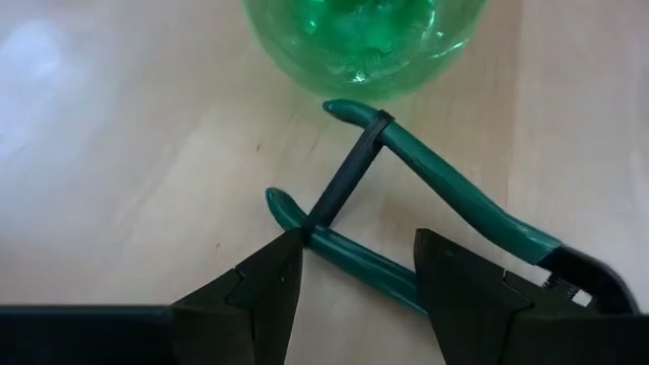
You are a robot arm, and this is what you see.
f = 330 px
Query: Depth-wise, which is further back, the point at (224, 42) or the point at (254, 190)? Answer in a sentence.
Result: I'd go with the point at (224, 42).
Query: Could you work out the distance between the point at (352, 347) and the point at (224, 42)? In centimetres, please. Tell me briefly.
Result: Close to 14.8 centimeters.
Query: how about the point at (292, 298), is it farther than 4.1 centimeters from the camera
(yes/no)
Result: Yes
Query: How far does the camera sit from the point at (131, 188)? In centimetres, please. Answer in a sentence.
Result: The depth is 12.9 centimeters.
Query: Tell me the distance from the viewpoint to the point at (261, 199). In centimetres, please. Tell me briefly.
Result: About 12.5 centimeters from the camera.
Query: Which of these is closer to the viewer: the point at (352, 347) or the point at (268, 346)? Answer in a sentence.
Result: The point at (268, 346) is closer to the camera.
Query: Distance of the point at (131, 188) relative to the point at (268, 346)? In centimetres, please. Answer in a sentence.
Result: It comes to 9.5 centimeters.
